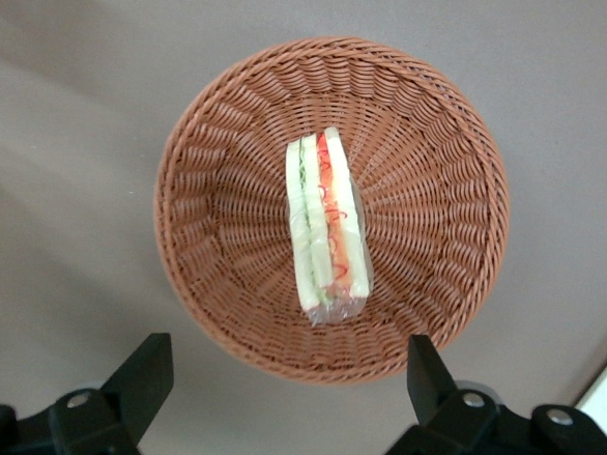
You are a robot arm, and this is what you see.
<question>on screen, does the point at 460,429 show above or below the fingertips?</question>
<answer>below</answer>
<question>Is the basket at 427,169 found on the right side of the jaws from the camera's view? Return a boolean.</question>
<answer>true</answer>
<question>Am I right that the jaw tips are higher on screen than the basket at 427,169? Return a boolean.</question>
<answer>false</answer>
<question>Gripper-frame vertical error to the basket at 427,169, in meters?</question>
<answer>0.057 up</answer>
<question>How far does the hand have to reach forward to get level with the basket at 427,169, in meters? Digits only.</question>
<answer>0.206</answer>
